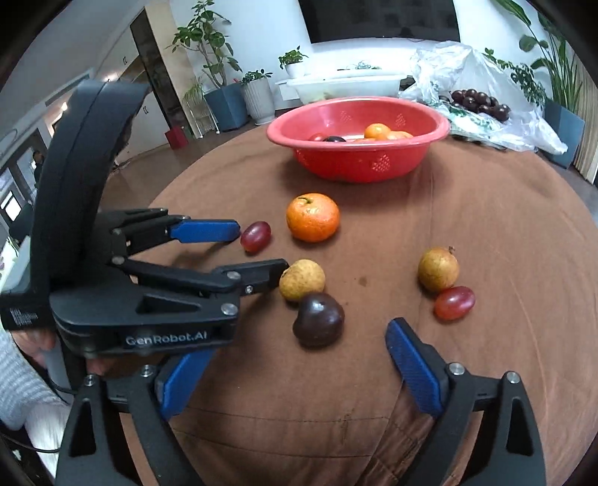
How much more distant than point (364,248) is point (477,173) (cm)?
3.0 cm
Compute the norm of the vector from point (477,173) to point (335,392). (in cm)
26.4 cm
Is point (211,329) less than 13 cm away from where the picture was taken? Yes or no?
Yes
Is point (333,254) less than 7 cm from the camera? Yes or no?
No
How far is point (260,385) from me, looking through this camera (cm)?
11.4 cm
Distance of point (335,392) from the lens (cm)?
10.3 cm
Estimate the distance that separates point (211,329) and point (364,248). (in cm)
11.7 cm
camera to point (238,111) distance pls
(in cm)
207.4 cm
